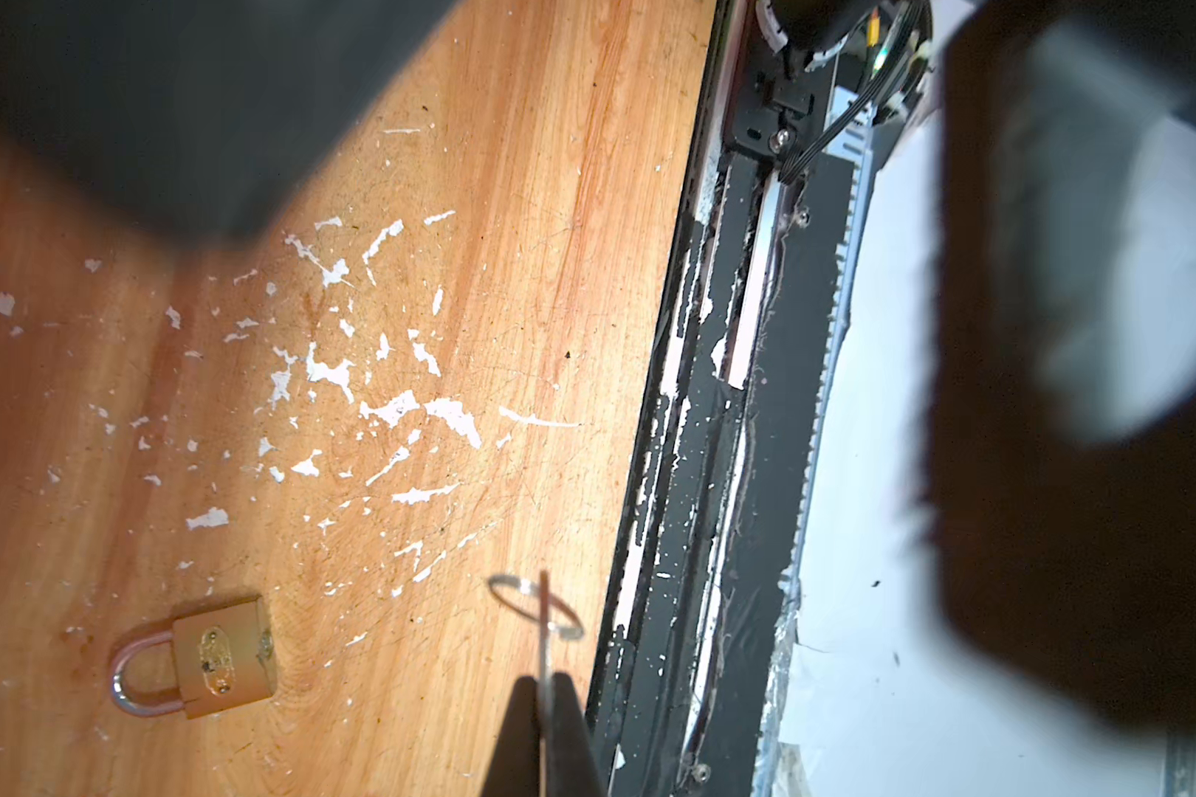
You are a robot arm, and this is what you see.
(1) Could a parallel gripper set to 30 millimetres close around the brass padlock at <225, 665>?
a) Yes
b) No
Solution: b)
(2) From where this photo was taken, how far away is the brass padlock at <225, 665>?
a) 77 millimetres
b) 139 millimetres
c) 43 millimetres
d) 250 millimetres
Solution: d)
